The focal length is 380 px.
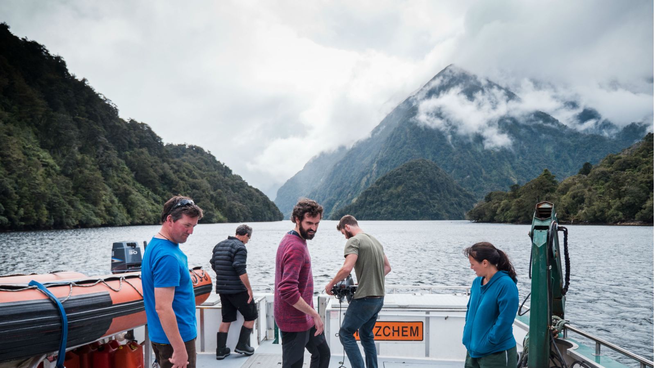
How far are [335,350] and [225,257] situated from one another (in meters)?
1.68

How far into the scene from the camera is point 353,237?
3.33 meters

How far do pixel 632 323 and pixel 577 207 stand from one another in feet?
218

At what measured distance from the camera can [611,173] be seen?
225ft

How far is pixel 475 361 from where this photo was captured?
2486mm

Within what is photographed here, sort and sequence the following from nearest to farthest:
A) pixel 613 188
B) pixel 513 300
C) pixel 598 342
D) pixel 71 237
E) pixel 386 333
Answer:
1. pixel 513 300
2. pixel 598 342
3. pixel 386 333
4. pixel 71 237
5. pixel 613 188

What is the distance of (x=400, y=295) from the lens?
17.0ft

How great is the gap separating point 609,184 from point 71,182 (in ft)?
282

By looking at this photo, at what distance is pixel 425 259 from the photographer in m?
26.2

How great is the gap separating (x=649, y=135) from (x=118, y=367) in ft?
296

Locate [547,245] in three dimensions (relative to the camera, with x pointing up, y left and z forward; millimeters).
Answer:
(-405, -1444, 2506)

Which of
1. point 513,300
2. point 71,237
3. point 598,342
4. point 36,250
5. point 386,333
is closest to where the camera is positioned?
point 513,300

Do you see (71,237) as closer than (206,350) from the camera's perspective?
No

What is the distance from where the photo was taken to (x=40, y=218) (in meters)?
47.3

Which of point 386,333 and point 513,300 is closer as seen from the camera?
point 513,300

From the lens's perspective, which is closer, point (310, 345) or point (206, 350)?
point (310, 345)

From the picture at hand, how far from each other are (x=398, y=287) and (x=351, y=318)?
2620 mm

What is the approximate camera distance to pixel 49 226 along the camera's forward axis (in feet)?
165

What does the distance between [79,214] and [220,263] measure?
60687 mm

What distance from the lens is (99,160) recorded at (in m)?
72.8

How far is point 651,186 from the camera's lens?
5600 centimetres

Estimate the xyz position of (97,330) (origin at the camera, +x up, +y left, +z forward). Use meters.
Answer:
(-1.18, 1.85, 3.05)

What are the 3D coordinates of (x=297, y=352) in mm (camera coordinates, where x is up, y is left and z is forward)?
(-1139, 206, 2570)
